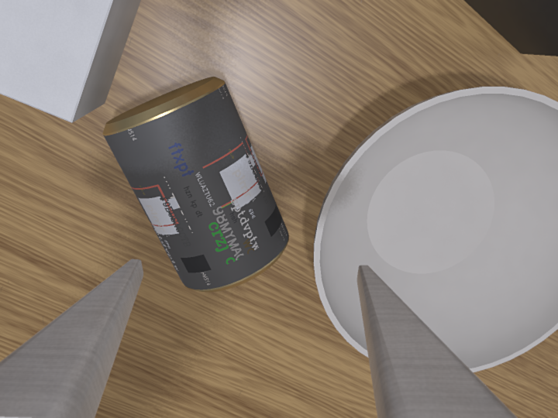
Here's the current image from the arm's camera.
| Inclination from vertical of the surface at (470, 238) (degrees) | 90 |
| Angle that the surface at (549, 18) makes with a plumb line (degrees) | 0 |
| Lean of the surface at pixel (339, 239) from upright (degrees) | 45 |
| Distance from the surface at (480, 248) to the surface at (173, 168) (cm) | 24.1 |
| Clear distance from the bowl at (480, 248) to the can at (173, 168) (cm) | 1.6 |
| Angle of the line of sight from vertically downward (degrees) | 21 |
